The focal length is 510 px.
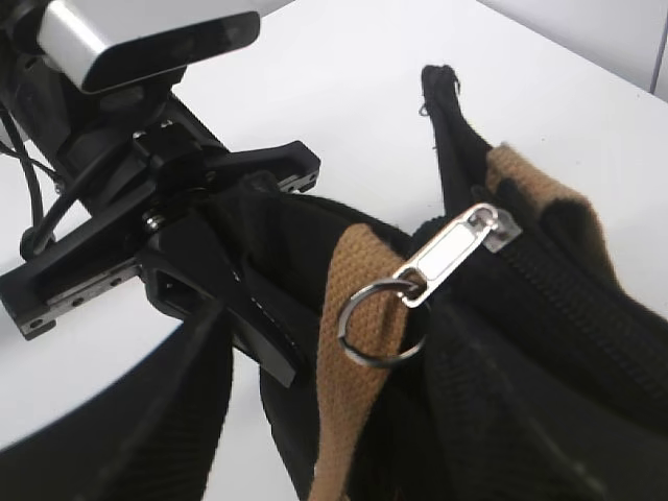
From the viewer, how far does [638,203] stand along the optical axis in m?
0.333

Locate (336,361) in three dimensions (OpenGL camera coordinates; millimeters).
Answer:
(0, -35, -139)

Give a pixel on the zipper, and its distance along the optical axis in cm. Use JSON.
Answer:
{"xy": [585, 303], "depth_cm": 10.3}

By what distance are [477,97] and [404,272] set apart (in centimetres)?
36.9

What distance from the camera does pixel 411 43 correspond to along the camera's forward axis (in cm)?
52.9

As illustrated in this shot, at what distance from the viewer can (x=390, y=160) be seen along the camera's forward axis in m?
0.434

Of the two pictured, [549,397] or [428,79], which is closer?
[549,397]

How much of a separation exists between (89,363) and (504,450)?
1.288 ft

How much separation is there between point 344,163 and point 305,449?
0.289m

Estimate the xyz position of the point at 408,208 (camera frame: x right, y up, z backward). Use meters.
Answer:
(0.056, 0.019, -0.396)

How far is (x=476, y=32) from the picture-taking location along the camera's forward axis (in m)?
0.506

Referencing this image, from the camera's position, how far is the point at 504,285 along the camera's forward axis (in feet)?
0.364

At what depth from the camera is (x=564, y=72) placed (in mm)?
437

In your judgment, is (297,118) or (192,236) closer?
(192,236)

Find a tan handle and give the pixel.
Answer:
[355,303]

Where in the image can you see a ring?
(381,325)

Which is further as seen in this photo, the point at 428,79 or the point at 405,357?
the point at 428,79

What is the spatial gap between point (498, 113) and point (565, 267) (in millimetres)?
347

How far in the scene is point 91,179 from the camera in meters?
0.206

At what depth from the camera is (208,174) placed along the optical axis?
0.215m
